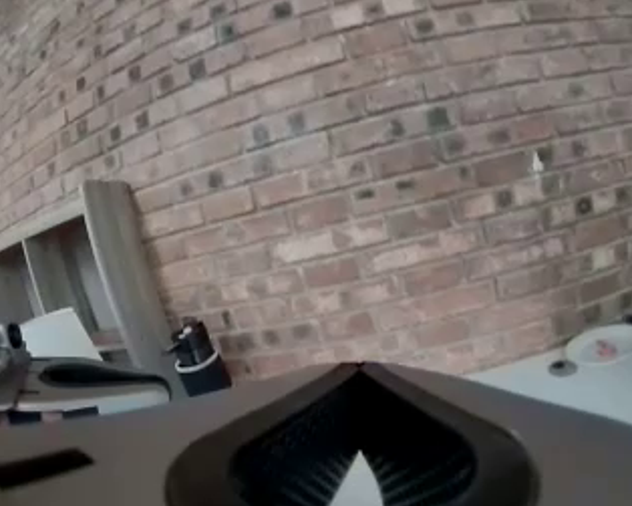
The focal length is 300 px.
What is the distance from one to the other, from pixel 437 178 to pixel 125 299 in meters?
0.651

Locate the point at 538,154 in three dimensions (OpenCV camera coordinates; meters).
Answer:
(0.414, -0.179, 0.462)

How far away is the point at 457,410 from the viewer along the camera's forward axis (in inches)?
2.79

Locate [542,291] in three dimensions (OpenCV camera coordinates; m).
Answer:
(0.448, 0.088, 0.516)

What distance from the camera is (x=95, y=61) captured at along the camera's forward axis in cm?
60.6

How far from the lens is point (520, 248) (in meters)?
0.508

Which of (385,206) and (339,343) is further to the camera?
(339,343)

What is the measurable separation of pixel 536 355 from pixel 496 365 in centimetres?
9.0

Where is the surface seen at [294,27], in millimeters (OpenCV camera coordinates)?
(-52, -431, 500)

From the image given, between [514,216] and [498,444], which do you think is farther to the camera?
[514,216]

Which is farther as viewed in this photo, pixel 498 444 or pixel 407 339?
pixel 407 339

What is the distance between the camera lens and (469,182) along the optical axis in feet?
1.647

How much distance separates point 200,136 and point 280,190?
208 millimetres

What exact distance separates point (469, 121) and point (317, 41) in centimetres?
32.8

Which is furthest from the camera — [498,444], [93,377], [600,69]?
[600,69]

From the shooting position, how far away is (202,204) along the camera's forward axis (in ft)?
2.032

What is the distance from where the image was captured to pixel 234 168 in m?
0.587

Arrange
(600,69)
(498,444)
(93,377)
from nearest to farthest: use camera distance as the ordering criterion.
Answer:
(498,444), (93,377), (600,69)

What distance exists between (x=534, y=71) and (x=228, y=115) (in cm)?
60.7

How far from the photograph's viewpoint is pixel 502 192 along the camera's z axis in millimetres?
493

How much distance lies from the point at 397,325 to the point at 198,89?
629mm

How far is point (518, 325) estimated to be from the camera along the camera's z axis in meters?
0.540

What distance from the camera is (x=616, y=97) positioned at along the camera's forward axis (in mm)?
393
